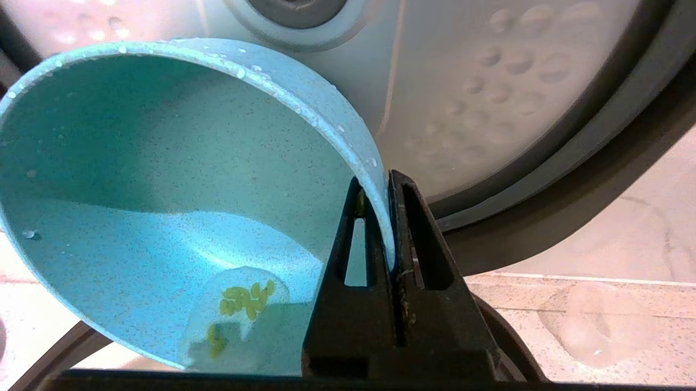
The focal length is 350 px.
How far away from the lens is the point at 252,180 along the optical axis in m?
0.163

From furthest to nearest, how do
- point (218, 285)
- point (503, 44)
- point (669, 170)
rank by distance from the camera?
1. point (669, 170)
2. point (218, 285)
3. point (503, 44)

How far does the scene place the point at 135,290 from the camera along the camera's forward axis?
15.2 centimetres

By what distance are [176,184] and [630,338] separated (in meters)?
0.475

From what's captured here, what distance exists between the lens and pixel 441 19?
109mm

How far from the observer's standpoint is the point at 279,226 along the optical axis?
0.173m

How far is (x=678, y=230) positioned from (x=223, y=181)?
0.420 metres

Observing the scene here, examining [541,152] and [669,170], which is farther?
[669,170]

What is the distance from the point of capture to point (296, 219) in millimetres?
169

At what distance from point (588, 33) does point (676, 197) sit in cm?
31.5

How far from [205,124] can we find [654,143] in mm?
172

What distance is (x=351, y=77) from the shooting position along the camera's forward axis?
5.10 inches

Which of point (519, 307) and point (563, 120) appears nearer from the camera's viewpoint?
point (563, 120)

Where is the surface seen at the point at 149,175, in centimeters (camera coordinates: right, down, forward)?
(-8.9, -0.9, 15.6)

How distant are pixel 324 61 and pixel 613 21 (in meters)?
0.091

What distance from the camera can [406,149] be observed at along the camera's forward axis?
0.502 feet

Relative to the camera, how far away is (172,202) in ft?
0.543

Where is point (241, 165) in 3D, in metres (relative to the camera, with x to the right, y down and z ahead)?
(-0.049, -0.014, 0.160)

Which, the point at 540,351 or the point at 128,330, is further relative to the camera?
the point at 540,351

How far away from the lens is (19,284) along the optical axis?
392 mm

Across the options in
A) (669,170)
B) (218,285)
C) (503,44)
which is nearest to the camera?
(503,44)

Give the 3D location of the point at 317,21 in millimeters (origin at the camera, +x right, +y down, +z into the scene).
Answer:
(-10, -58, 116)

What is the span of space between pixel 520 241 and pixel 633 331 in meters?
0.337
